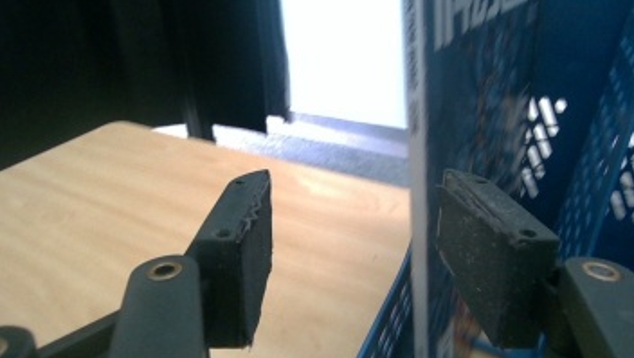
[request] Depth estimate for the spot at pixel (x=274, y=261), please. Answer in centimetres.
[reply] 34.7 cm.
[request] Report the point-to-point distance between the blue cover at (x=474, y=71) and the spot at pixel (x=409, y=349). Answer in centimetres.
[reply] 17.0 cm.
[request] is the blue cover at (x=474, y=71) further away than 9 cm from cam
[reply] Yes.
[request] What's the distance to the spot at pixel (x=260, y=254) from the camera position? Answer in centimetres.
[reply] 8.2 cm.
[request] Can you see whether the spot at pixel (x=98, y=150) or the spot at pixel (x=409, y=349) is farther from the camera?
[reply] The spot at pixel (x=98, y=150).
[request] From the viewpoint of this shot, is the spot at pixel (x=85, y=204) under 70 cm away?
[reply] Yes.
[request] Which object, the spot at pixel (x=319, y=295) or the spot at pixel (x=215, y=99), has more distance to the camera?
[reply] The spot at pixel (x=215, y=99).
[request] Find the real distance, not the image one, between the spot at pixel (x=319, y=295) and the spot at pixel (x=85, y=204). Answer in centimetres.
[reply] 29.2 cm.
